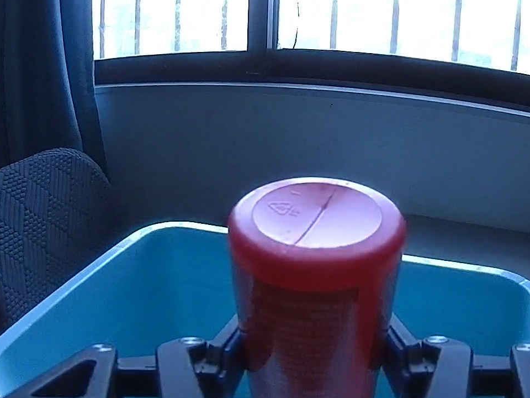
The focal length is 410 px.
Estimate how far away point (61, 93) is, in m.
0.79
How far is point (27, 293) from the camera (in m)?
0.60
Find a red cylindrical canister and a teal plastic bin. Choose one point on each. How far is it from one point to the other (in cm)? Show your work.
Red cylindrical canister: at (315, 246), depth ≈ 8.6 cm
Teal plastic bin: at (162, 286), depth ≈ 31.9 cm
Difference across the image ≈ 13.7 cm
Depth difference = 31.9 − 8.6 = 23.3 cm
Straight-line distance = √(difference across the image² + depth difference²) = √(13.7² + 23.3²) = 27.0 cm
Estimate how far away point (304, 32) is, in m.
0.90
